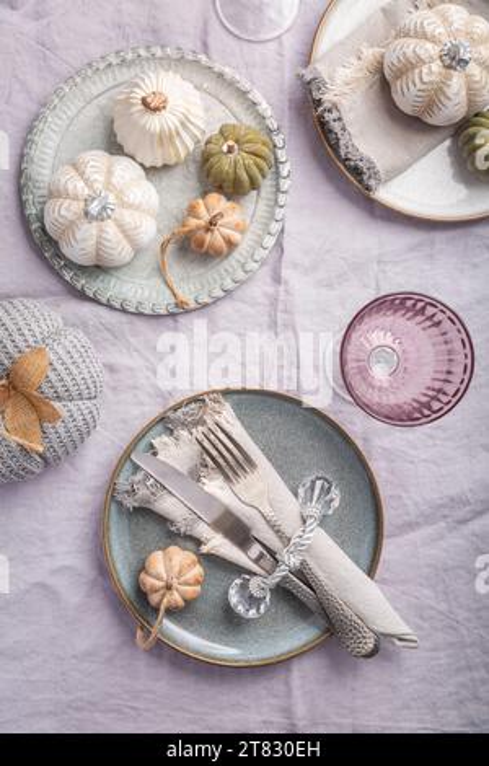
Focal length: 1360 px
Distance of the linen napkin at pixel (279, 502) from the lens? 39.7 inches
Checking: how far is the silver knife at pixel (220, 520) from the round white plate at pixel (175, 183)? 10.1 inches
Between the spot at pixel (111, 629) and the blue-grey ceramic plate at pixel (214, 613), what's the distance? 3.2 inches
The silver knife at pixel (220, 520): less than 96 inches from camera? yes
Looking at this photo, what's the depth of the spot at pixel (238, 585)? 39.8 inches
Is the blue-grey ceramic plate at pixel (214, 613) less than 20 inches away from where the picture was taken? no
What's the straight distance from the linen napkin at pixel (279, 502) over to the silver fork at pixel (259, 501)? 0.6 inches
